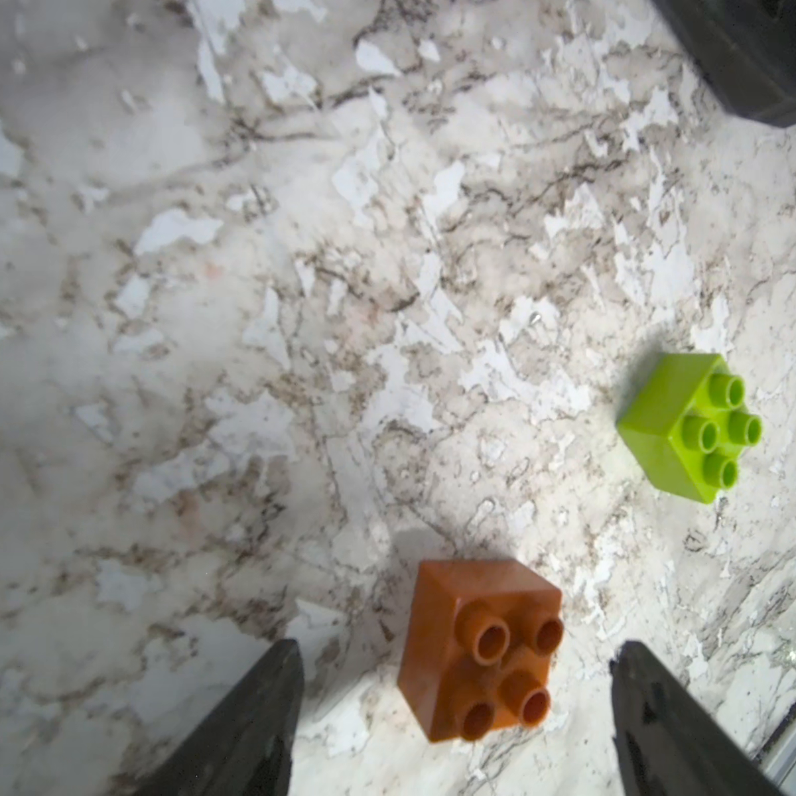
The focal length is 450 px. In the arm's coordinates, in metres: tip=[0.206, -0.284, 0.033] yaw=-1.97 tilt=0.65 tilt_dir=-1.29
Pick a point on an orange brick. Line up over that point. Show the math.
Orange brick: at (486, 628)
Spot straight below the gripper: (452, 655)
Error right in the picture ≈ 0.005 m
Error up in the picture ≈ 0.006 m
Picture right, in the arm's axes = (cos(yaw), sin(yaw)) = (cos(-1.97), sin(-1.97)) = (-0.389, -0.921)
Picture up, in the arm's axes = (-sin(yaw), cos(yaw)) = (0.921, -0.389)
Move = error right · picture right + error up · picture up = 0.005 · (-0.389, -0.921) + 0.006 · (0.921, -0.389) = (0.004, -0.007) m
Goal = tip + move = (0.206, -0.284) + (0.004, -0.007) = (0.210, -0.291) m
Distance to move = √(0.004² + (-0.007)²) = 0.008 m
Lined up to begin with (within 0.02 m)? 0.008 < 0.02, so yes
